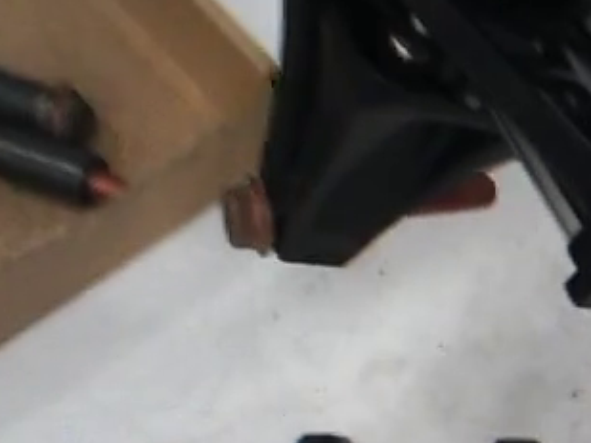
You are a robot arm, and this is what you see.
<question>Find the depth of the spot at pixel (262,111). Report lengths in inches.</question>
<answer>12.4 inches.</answer>
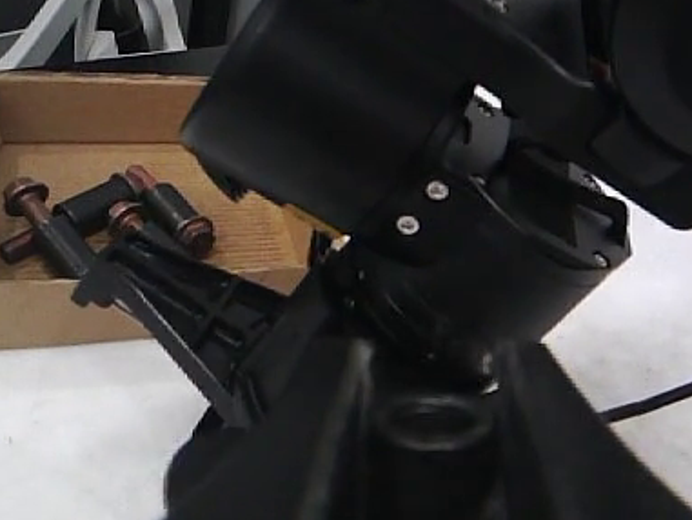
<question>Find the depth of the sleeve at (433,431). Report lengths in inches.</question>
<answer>4.2 inches.</answer>
